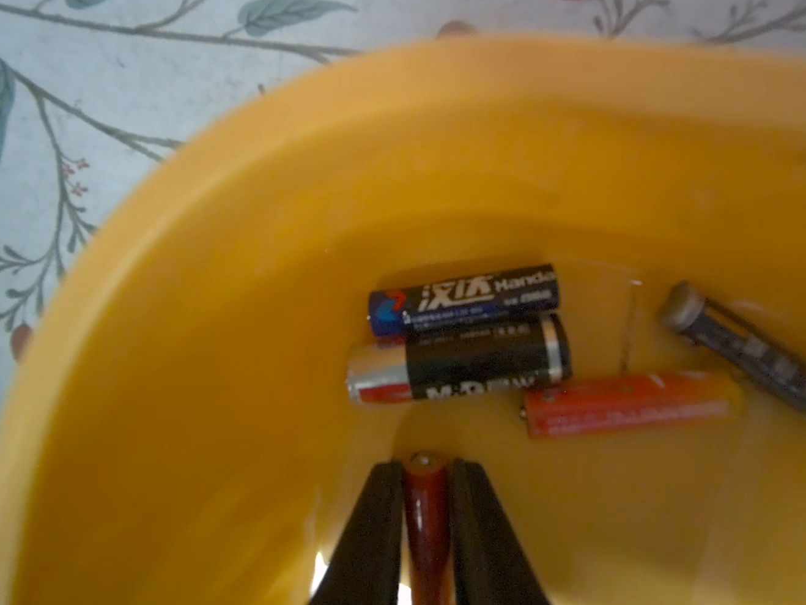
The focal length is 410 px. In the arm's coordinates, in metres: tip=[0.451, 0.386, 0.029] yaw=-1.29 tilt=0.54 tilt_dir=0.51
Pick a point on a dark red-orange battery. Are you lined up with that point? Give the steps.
Dark red-orange battery: pixel (426, 531)
Where the gripper would land: (427, 489)
Offset right in the image: about 0.002 m
Offset up in the image: about 0.000 m
Image right, in the arm's axes = (cos(yaw), sin(yaw)) = (cos(-1.29), sin(-1.29)) = (0.277, -0.961)
Image up, in the arm's axes = (-sin(yaw), cos(yaw)) = (0.961, 0.277)
Move = offset right * image right + offset up * image up = 0.002 * (0.277, -0.961) + 0.000 * (0.961, 0.277) = (0.001, -0.002) m
Target = tip + move = (0.451, 0.386) + (0.001, -0.002) = (0.452, 0.384) m
Length of the move = sqrt(0.001^2 + (-0.002)^2) = 0.002 m
Lined up (within 0.02 m)? 0.002 < 0.02, so yes
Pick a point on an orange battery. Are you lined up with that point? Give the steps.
Orange battery: pixel (631, 404)
Where the gripper would land: (427, 489)
Offset right in the image: about 0.044 m
Offset up in the image: about 0.020 m
Image right, in the arm's axes = (cos(yaw), sin(yaw)) = (cos(-1.29), sin(-1.29)) = (0.277, -0.961)
Image up, in the arm's axes = (-sin(yaw), cos(yaw)) = (0.961, 0.277)
Move = offset right * image right + offset up * image up = 0.044 * (0.277, -0.961) + 0.020 * (0.961, 0.277) = (0.031, -0.037) m
Target = tip + move = (0.451, 0.386) + (0.031, -0.037) = (0.482, 0.349) m
Length of the move = sqrt(0.031^2 + (-0.037)^2) = 0.048 m
Lined up (within 0.02 m)? 0.048 >= 0.02, so no
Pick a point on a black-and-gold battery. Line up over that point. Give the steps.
Black-and-gold battery: pixel (460, 356)
Where the gripper would land: (427, 489)
Offset right in the image: about 0.009 m
Offset up in the image: about 0.030 m
Image right, in the arm's axes = (cos(yaw), sin(yaw)) = (cos(-1.29), sin(-1.29)) = (0.277, -0.961)
Image up, in the arm's axes = (-sin(yaw), cos(yaw)) = (0.961, 0.277)
Move = offset right * image right + offset up * image up = 0.009 * (0.277, -0.961) + 0.030 * (0.961, 0.277) = (0.031, 0.000) m
Target = tip + move = (0.451, 0.386) + (0.031, 0.000) = (0.482, 0.386) m
Length of the move = sqrt(0.031^2 + 0.000^2) = 0.031 m
Already lined up (within 0.02 m)? 0.031 >= 0.02, so no
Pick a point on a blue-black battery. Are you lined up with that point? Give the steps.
Blue-black battery: pixel (463, 297)
Where the gripper would land: (427, 489)
Offset right in the image: about 0.009 m
Offset up in the image: about 0.041 m
Image right, in the arm's axes = (cos(yaw), sin(yaw)) = (cos(-1.29), sin(-1.29)) = (0.277, -0.961)
Image up, in the arm's axes = (-sin(yaw), cos(yaw)) = (0.961, 0.277)
Move = offset right * image right + offset up * image up = 0.009 * (0.277, -0.961) + 0.041 * (0.961, 0.277) = (0.042, 0.003) m
Target = tip + move = (0.451, 0.386) + (0.042, 0.003) = (0.493, 0.389) m
Length of the move = sqrt(0.042^2 + 0.003^2) = 0.042 m
Lined up (within 0.02 m)? 0.042 >= 0.02, so no
